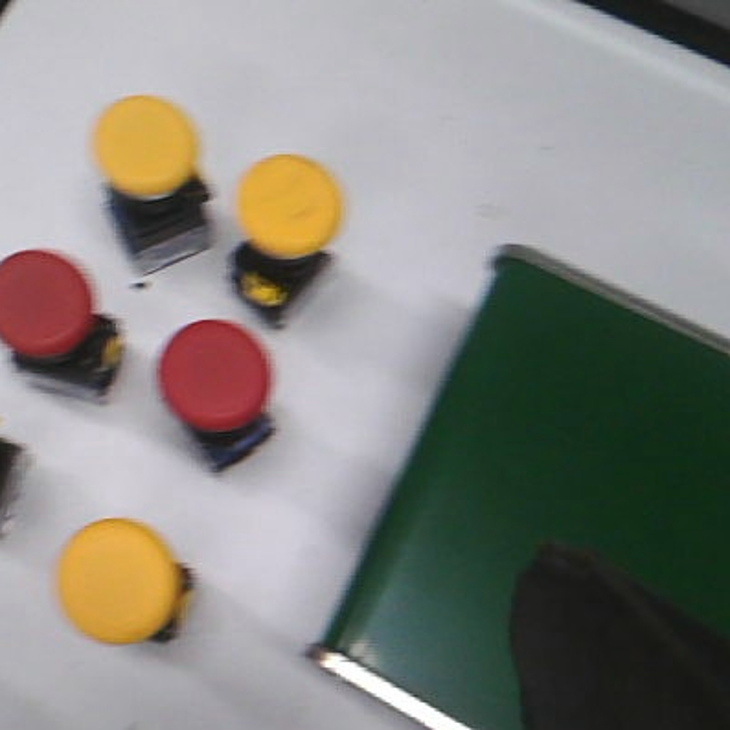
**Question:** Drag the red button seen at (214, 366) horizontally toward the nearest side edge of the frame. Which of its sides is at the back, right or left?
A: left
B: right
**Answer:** B

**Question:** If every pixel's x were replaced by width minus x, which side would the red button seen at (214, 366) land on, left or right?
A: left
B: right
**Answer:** B

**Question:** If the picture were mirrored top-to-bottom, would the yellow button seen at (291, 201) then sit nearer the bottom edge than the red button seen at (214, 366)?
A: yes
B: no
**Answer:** A

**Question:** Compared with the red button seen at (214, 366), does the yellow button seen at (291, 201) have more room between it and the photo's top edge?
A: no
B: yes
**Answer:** A

